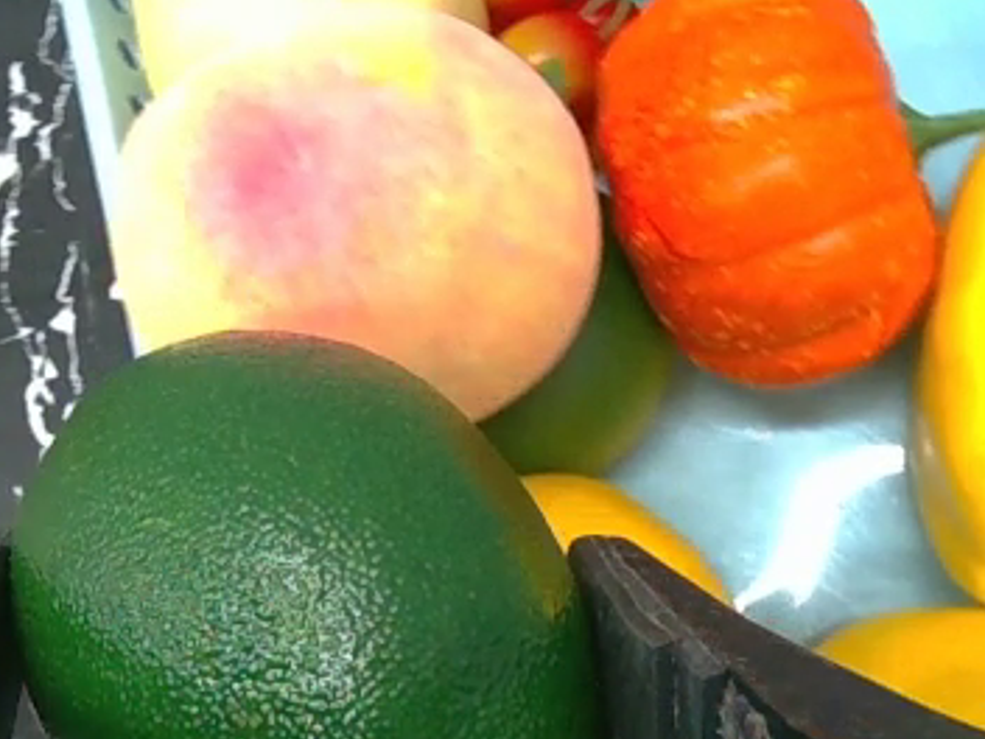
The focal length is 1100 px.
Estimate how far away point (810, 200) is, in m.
0.183
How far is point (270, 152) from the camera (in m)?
0.160
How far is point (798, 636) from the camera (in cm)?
24.0
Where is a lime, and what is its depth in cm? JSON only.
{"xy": [306, 631], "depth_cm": 10.6}
